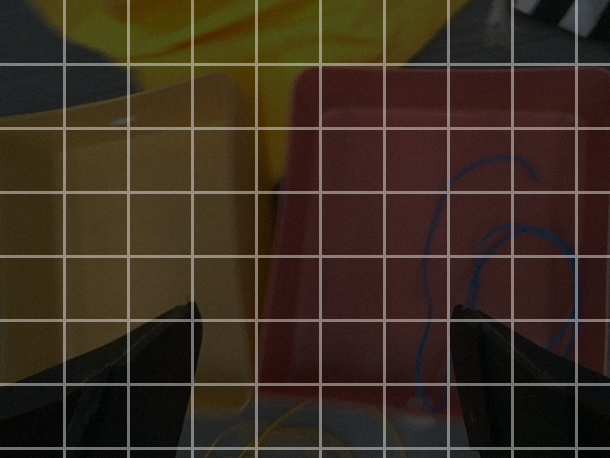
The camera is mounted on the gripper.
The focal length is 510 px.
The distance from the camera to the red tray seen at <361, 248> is 34 cm.
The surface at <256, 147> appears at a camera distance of 34 cm.
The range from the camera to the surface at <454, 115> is 34 cm.
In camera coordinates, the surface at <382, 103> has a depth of 34 cm.
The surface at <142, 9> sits 33 cm from the camera.
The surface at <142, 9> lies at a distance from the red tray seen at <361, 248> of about 20 cm.
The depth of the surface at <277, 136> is 35 cm.
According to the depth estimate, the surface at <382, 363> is 33 cm from the camera.
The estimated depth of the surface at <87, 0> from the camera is 37 cm.
